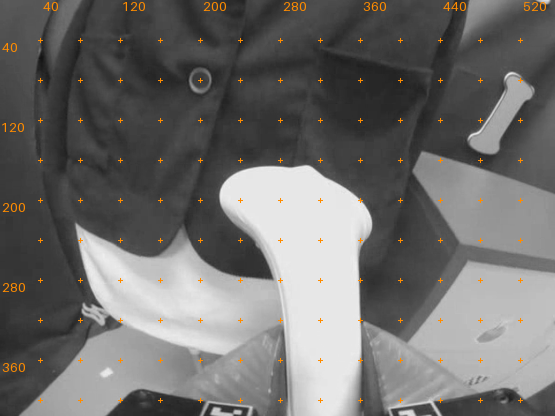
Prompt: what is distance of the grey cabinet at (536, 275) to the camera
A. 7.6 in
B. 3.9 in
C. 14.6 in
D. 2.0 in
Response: A

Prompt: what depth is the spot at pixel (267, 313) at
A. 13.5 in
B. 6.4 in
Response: A

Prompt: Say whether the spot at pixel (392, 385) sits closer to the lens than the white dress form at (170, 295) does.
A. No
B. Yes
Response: B

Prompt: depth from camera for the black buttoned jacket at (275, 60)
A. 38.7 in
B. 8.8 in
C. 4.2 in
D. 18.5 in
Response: B

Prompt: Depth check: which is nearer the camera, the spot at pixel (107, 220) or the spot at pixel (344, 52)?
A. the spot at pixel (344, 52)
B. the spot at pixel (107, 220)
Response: A

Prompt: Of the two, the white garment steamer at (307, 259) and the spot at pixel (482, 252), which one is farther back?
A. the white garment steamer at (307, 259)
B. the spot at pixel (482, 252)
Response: B

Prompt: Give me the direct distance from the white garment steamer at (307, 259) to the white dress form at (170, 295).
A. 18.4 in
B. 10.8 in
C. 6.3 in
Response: B

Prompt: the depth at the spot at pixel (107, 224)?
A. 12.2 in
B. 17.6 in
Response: A

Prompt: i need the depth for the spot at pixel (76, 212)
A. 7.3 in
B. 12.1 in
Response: B

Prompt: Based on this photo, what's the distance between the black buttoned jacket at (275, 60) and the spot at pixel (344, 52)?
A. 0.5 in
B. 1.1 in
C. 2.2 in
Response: C

